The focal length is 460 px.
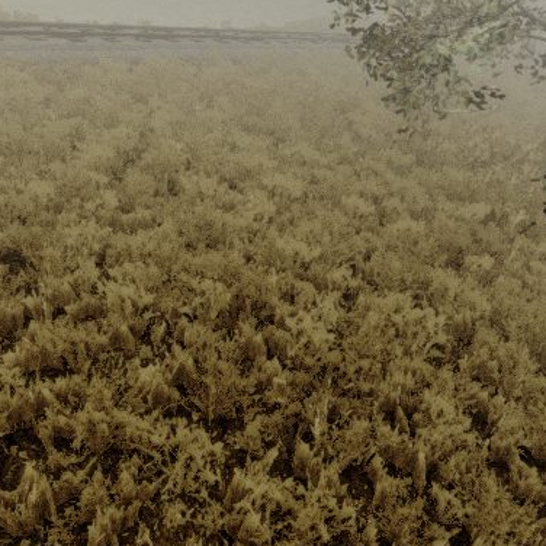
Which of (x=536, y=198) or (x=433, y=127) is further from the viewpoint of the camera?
(x=433, y=127)

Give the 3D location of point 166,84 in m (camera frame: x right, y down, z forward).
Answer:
(-2.83, -5.05, 11.93)

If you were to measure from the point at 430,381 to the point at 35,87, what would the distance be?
10608 millimetres

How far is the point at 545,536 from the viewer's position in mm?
3870

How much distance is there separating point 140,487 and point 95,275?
8.05 feet

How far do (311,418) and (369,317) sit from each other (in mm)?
1290

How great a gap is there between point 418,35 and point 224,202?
515 centimetres

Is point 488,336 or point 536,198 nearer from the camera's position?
point 488,336

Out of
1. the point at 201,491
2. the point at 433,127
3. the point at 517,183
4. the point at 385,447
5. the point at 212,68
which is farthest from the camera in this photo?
the point at 212,68

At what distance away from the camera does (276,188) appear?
774 cm

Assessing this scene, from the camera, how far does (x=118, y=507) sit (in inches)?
147

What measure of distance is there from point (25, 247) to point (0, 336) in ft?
4.00

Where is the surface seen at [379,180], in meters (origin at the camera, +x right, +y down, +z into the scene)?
(2.14, -1.87, 8.99)

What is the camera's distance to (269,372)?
4849mm

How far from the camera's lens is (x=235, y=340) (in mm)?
5292

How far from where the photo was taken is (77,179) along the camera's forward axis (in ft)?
22.9

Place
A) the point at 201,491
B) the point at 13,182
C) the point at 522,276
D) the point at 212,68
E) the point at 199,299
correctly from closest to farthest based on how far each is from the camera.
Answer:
1. the point at 201,491
2. the point at 199,299
3. the point at 522,276
4. the point at 13,182
5. the point at 212,68

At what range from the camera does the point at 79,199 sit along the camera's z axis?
6895 millimetres

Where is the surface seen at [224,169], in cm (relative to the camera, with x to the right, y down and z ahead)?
(-89, -197, 850)

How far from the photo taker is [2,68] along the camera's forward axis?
35.2 feet

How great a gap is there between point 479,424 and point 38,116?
30.6 feet

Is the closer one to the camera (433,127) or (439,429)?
(439,429)

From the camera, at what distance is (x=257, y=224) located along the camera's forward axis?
6841 millimetres
